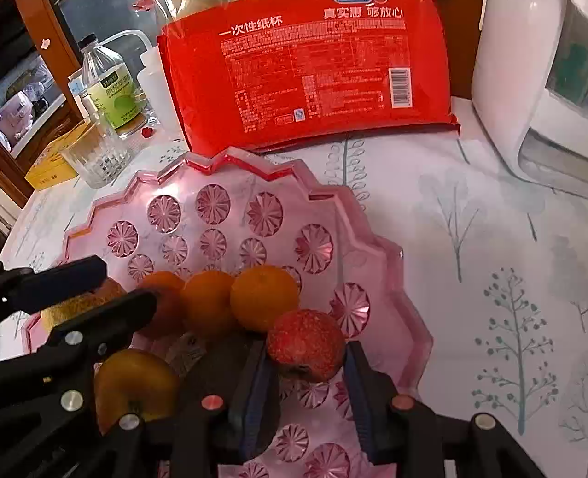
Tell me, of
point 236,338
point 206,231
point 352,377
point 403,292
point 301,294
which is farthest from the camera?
point 206,231

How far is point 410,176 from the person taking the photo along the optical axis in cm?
24.7

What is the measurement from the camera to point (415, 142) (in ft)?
0.90

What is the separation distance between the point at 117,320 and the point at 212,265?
0.11 metres

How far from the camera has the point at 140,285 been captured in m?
0.17

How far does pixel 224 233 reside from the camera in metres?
0.20

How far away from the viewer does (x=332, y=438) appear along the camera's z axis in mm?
111

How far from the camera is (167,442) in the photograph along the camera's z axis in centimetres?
5.9

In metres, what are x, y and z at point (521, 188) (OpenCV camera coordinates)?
(0.238, -0.064, 0.224)

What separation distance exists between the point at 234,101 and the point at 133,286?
0.18 metres

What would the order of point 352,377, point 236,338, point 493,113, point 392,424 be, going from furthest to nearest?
point 493,113 → point 236,338 → point 352,377 → point 392,424

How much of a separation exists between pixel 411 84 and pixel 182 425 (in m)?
0.30

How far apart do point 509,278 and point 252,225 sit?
0.21m

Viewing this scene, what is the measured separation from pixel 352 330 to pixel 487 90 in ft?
1.00

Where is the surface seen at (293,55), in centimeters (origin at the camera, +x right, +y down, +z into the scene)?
(-0.3, -16.4, 21.1)

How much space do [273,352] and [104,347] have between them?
0.07 metres

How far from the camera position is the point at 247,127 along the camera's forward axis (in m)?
0.25

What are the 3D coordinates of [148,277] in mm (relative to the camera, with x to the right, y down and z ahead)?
(-103, 24, 178)

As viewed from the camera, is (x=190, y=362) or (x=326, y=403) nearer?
(x=326, y=403)

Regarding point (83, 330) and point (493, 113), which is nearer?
point (83, 330)

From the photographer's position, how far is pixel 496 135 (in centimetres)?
23.6

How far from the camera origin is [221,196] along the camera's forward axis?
199 millimetres

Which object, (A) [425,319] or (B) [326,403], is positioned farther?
(A) [425,319]
